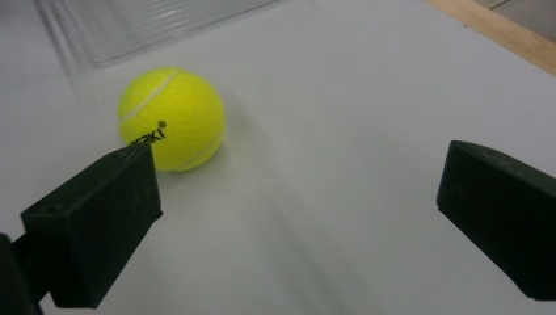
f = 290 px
- Estimate the camera's range to the point at (160, 276). [metres] Leave out the unit.
= 0.168
- What depth would a depth sensor at the camera report for the point at (135, 211), in metres? Leave out the unit.
= 0.075
- Quick one: the point at (122, 91) or the point at (87, 34), which is farther out from the camera?
= point at (87, 34)
